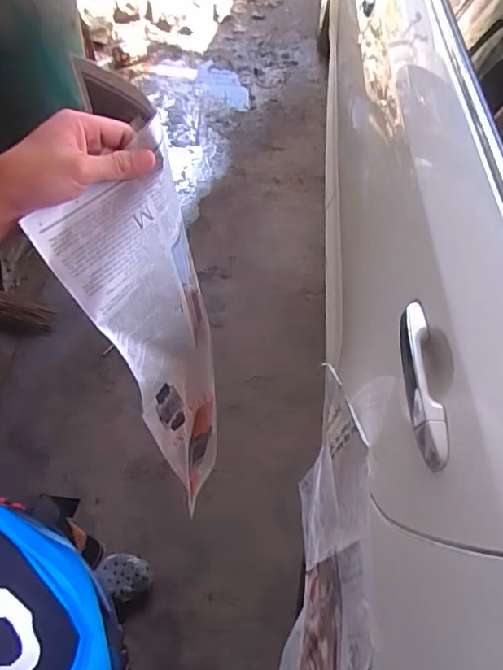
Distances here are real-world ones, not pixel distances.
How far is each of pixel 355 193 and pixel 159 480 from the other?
1.34 meters

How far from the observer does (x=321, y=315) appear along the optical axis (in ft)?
5.75

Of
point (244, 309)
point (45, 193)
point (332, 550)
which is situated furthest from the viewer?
point (244, 309)

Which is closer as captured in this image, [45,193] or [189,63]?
[45,193]

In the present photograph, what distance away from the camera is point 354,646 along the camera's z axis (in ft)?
2.16

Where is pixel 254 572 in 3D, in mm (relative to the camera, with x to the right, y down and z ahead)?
(7, 580, 1302)

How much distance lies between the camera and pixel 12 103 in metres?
1.71

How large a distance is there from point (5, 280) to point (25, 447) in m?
0.58

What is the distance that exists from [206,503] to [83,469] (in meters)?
0.35

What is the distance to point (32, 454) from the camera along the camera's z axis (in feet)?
4.82

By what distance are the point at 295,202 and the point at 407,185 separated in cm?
42.2

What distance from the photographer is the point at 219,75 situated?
249.9 cm

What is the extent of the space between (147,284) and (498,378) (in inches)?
96.14

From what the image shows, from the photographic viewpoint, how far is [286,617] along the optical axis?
4.054ft

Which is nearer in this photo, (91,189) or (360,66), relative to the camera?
(91,189)

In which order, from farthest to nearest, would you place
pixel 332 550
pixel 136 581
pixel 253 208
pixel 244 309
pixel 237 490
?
pixel 253 208, pixel 244 309, pixel 237 490, pixel 136 581, pixel 332 550

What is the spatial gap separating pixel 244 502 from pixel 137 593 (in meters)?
0.34

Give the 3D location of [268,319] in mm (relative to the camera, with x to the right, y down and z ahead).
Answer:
(55, -49, 1751)

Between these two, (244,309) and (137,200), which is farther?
(244,309)

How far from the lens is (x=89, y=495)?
139.9 centimetres

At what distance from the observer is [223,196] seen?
6.785ft

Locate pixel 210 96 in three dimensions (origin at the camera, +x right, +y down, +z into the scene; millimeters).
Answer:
(-185, -1074, 2403)

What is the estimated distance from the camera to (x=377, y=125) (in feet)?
8.62
